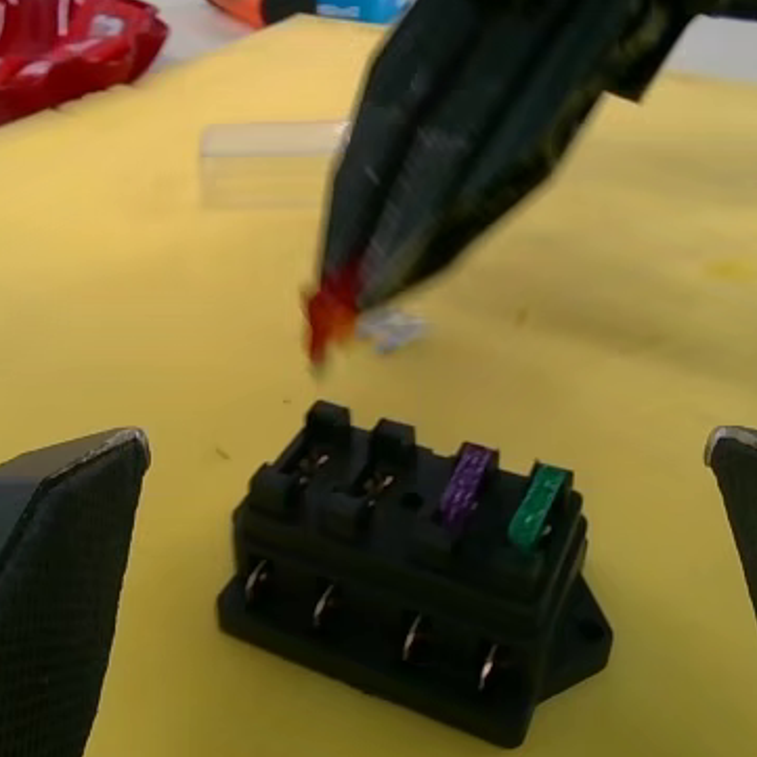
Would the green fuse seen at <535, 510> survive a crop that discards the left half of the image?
yes
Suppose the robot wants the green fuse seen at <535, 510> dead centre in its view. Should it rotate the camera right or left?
right
